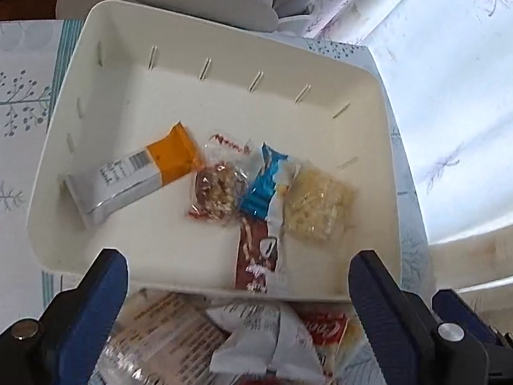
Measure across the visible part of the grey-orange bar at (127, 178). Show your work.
Real span ≈ 13.1 cm
Edge pixels: (76, 203), (198, 145)
Span in pixels = √((198 − 76)² + (203 − 145)²) = 135 px
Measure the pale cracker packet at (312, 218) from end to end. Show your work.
Real span ≈ 7.7 cm
Edge pixels: (302, 242), (332, 176)
Span in pixels = √((332 − 302)² + (242 − 176)²) = 72 px
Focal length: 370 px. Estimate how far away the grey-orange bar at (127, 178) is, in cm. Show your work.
Distance from the camera = focal length × real span / span in pixels = 370 × 13.1 / 135 = 35.9 cm
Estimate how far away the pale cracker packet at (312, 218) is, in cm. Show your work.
Distance from the camera = focal length × real span / span in pixels = 370 × 7.7 / 72 = 39.6 cm
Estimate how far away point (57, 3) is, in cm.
63.4
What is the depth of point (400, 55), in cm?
48.3
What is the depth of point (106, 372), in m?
0.213
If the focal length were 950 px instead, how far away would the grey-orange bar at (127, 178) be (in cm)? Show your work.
Distance from the camera = focal length × real span / span in pixels = 950 × 13.1 / 135 = 92.2 cm
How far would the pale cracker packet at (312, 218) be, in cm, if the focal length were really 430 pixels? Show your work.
Distance from the camera = focal length × real span / span in pixels = 430 × 7.7 / 72 = 46.0 cm
